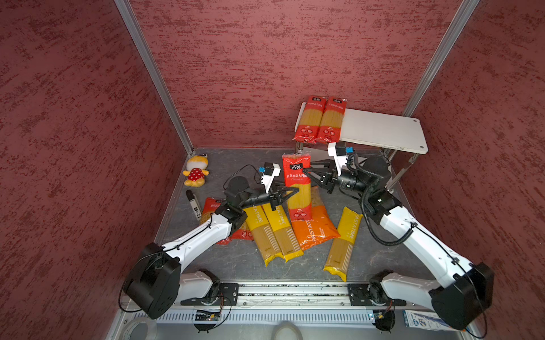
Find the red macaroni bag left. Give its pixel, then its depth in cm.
(243, 233), 87.0 cm
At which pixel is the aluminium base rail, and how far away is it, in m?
(268, 303), 0.742 m
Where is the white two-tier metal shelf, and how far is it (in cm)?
(386, 132), 132.7 cm
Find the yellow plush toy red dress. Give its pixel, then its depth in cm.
(196, 171), 104.4 cm
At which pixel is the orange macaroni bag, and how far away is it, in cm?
(320, 228), 88.2 cm
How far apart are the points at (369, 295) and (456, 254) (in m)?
0.410
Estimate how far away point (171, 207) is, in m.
1.032
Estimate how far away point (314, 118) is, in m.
0.824
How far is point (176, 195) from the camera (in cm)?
107.5
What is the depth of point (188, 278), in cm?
56.1
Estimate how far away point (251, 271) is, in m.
0.809
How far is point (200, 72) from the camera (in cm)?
90.7
